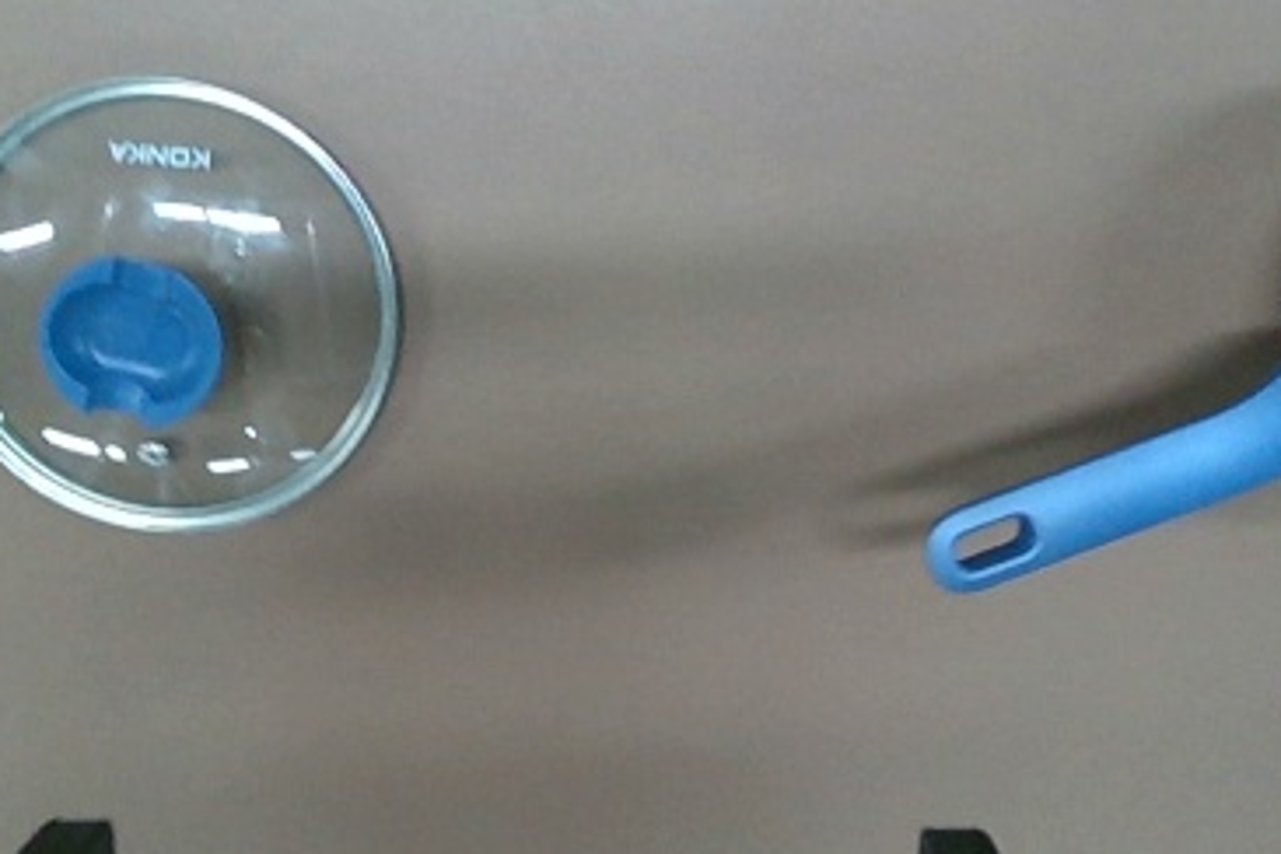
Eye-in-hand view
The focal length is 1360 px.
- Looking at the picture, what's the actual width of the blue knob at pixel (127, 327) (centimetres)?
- 6.1 cm, roughly.
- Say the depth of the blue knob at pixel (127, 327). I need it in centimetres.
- 45.4 cm, roughly.
